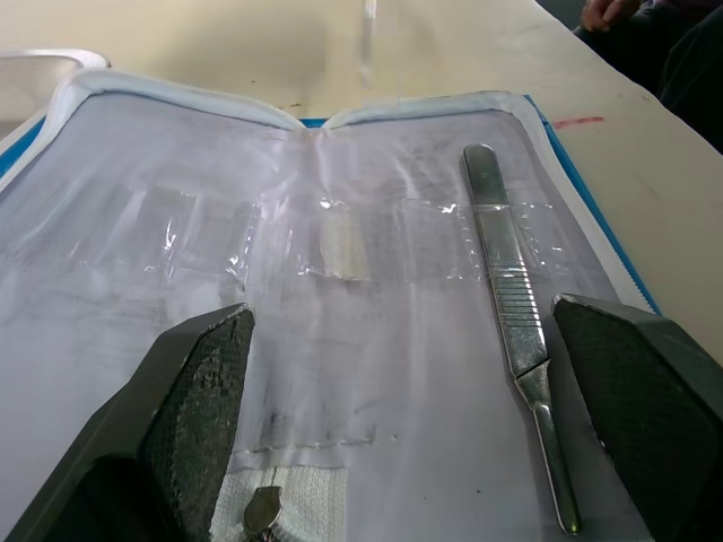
spatial distance the spot at (267, 521) to the spot at (199, 344) (m): 0.033
distance camera to the spot at (365, 268) (m): 0.114
point-to-point distance the spot at (641, 335)–the spot at (60, 155) (m): 0.162
the spot at (60, 155) distance from lens (m): 0.138
depth at the spot at (53, 226) (m): 0.117
the spot at (199, 344) distance from viewpoint (m): 0.072
